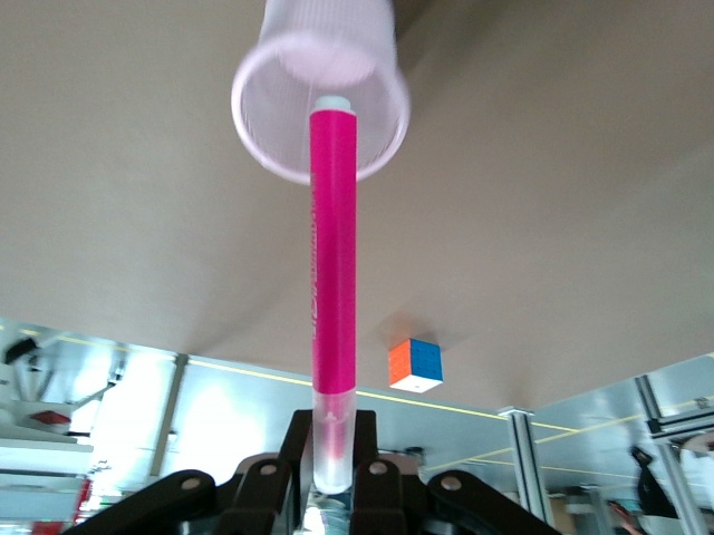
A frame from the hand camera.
Can you tell how far the spot at pixel [370, 232] is from the camera? Reply in plain English. Along the camera's viewing axis, the spot at pixel [370, 232] is 45 cm out.
From the camera, how far is the spot at pixel [331, 227]? Reply in plain English. The scene depth at the spot at pixel [331, 227] is 13 cm.
Where in the image do you see the coloured cube, and how far from the camera (in cm)? [416, 363], 66 cm
From this vantage point, how far off is the pink marker? Reply in plain English. The distance from the camera to the pink marker is 13 cm.
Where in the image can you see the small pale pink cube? This photo doesn't show any small pale pink cube.
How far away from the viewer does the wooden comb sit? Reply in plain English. This photo doesn't show any wooden comb.
